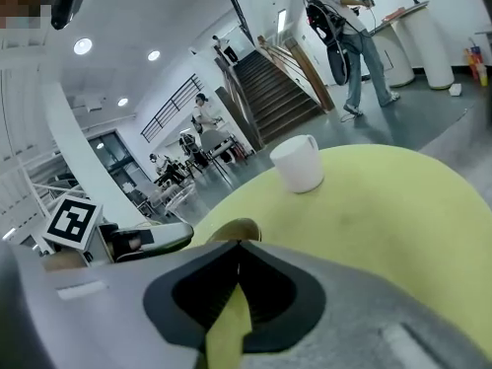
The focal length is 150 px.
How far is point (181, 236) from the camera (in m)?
0.18
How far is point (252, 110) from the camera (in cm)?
327.2
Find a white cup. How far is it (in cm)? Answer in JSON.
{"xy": [298, 162], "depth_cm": 25.3}
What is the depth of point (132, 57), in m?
4.18
